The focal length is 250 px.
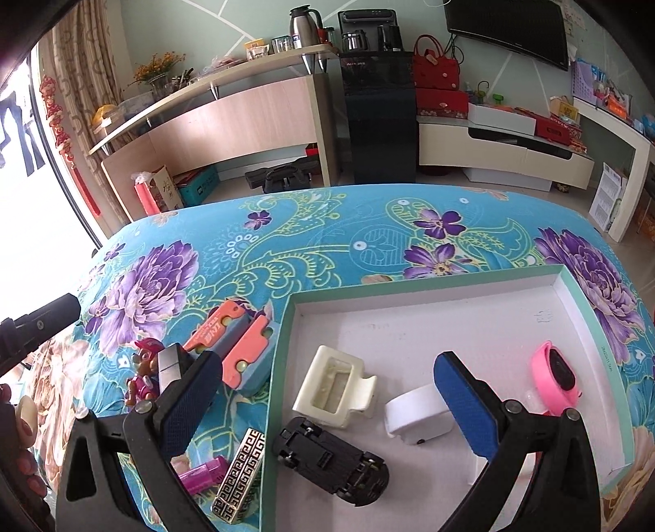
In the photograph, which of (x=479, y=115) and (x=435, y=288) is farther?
(x=479, y=115)

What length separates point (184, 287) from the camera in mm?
287

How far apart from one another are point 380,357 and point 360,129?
113.6 cm

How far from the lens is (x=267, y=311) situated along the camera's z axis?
24.6 cm

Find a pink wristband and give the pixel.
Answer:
(557, 379)

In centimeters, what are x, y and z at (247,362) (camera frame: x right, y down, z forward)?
(-6.5, 6.6, 19.0)

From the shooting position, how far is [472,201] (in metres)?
0.304

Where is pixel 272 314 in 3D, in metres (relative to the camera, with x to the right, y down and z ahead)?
(-0.053, 0.033, 0.242)

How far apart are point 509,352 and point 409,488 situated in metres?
0.136

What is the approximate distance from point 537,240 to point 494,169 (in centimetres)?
115.1

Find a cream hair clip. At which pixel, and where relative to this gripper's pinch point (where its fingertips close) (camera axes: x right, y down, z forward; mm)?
[334, 387], offset (4, 33, 26)

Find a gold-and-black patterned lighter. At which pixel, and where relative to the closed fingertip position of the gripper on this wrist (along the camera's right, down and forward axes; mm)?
(240, 475), offset (-61, 97, -2)

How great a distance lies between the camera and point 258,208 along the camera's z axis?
367 mm

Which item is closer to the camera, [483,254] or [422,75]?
[483,254]

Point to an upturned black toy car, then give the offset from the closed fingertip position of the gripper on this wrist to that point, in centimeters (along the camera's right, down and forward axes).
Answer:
(332, 460), offset (0.2, 7.1, -0.6)

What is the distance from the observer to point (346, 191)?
36.2 centimetres

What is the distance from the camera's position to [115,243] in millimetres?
420

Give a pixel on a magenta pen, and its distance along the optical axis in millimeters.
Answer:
(203, 477), 129 millimeters

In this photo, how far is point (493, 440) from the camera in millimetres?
53

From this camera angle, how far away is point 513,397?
0.139m

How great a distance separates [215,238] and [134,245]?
0.756 ft

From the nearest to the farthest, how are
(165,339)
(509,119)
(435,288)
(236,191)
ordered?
(435,288) < (165,339) < (509,119) < (236,191)
